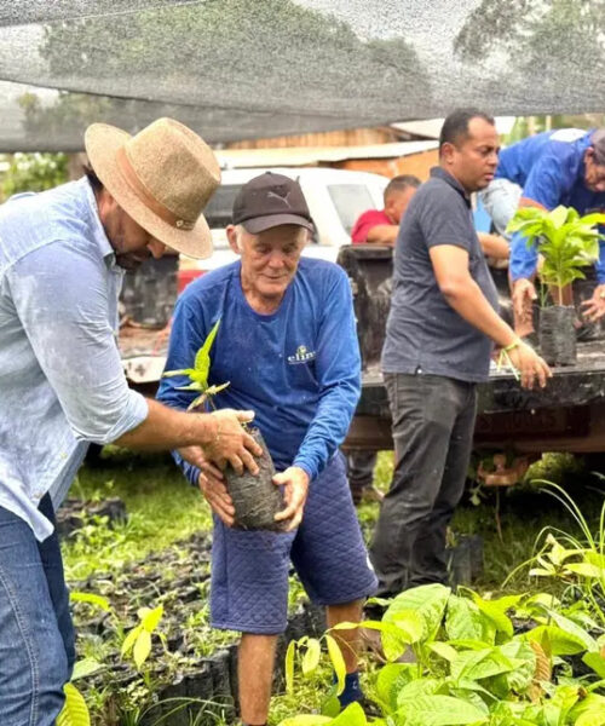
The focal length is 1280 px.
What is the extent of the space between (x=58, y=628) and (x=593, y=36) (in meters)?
2.57

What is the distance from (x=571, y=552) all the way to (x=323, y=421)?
826 millimetres

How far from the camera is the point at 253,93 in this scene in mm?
5309

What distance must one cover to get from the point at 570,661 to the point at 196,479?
1.28 metres

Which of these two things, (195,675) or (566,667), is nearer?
(566,667)

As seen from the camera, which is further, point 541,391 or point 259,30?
point 541,391

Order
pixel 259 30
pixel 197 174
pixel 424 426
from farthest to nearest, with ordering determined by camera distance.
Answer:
pixel 424 426
pixel 259 30
pixel 197 174

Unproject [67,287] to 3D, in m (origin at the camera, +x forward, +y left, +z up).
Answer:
(2.95, 0.54, 0.17)

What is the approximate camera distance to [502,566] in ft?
20.3

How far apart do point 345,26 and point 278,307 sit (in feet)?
3.31

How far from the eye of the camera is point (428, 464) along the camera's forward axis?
5.22 meters

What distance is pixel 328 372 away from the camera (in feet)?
13.2

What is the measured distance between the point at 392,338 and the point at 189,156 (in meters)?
2.33

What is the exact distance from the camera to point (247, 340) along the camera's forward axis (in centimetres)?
396

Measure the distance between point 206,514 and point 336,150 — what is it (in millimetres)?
9223

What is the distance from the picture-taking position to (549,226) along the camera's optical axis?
6.02 metres

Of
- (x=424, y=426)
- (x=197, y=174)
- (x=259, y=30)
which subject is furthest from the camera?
(x=424, y=426)

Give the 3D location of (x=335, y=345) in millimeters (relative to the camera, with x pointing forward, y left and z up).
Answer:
(4020, -105, 55)

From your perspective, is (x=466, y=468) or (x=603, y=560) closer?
(x=603, y=560)

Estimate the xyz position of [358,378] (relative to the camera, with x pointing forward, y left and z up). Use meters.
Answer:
(4.07, -0.18, -0.05)

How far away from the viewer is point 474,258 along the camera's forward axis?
5.31 m

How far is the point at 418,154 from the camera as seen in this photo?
16.2 meters

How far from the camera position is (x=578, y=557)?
17.7 ft
